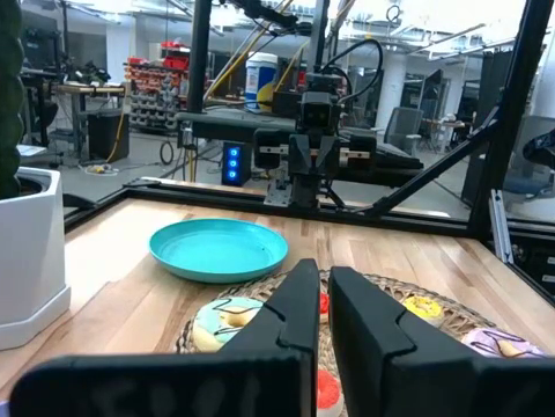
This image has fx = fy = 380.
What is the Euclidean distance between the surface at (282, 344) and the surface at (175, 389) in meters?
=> 0.027 metres
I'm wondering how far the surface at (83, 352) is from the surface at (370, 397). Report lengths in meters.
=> 0.291 metres
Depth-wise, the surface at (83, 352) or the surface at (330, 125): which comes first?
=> the surface at (83, 352)
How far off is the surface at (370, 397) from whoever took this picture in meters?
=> 0.066 metres
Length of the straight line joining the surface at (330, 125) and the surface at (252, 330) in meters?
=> 0.509 metres
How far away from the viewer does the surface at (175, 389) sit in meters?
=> 0.036 metres
